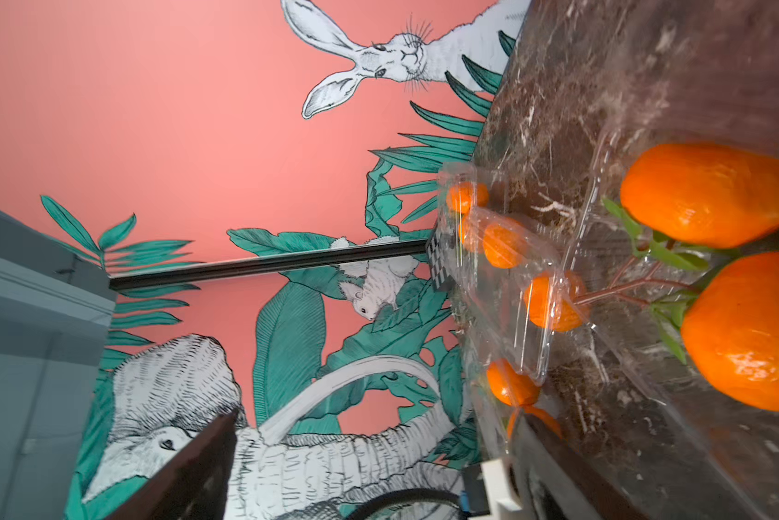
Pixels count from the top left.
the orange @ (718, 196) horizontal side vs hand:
Right
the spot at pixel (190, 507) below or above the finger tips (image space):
Below
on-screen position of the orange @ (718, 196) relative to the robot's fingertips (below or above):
Above
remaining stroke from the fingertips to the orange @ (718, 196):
0.075 m
